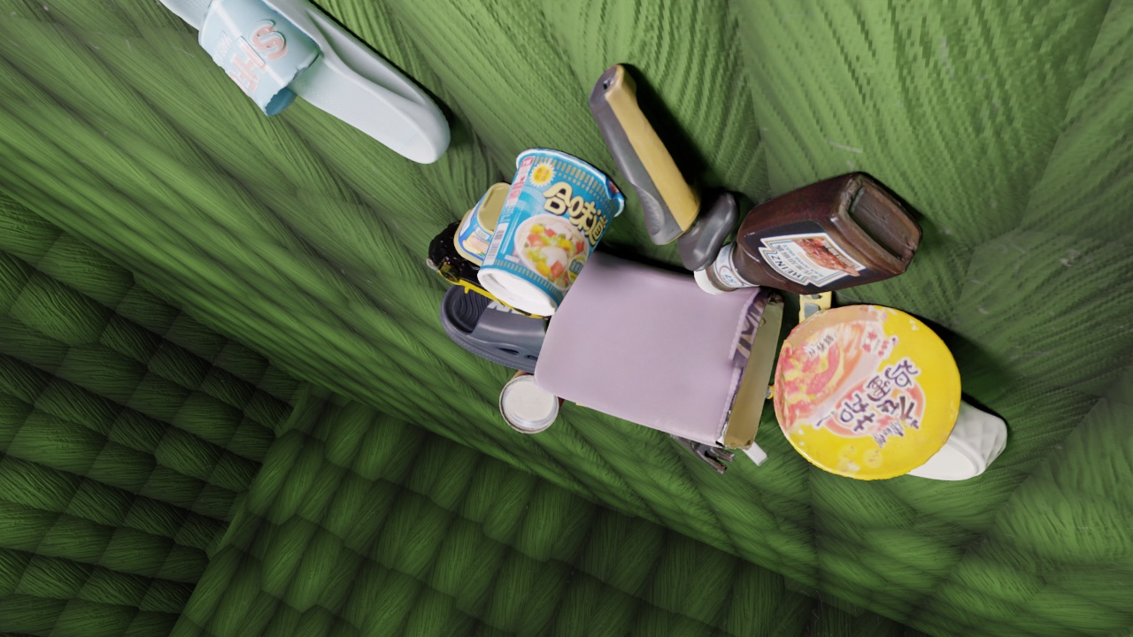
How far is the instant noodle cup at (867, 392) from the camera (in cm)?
67.2
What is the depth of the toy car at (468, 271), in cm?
84.7
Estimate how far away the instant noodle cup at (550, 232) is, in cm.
66.1
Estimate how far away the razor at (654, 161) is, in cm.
54.9
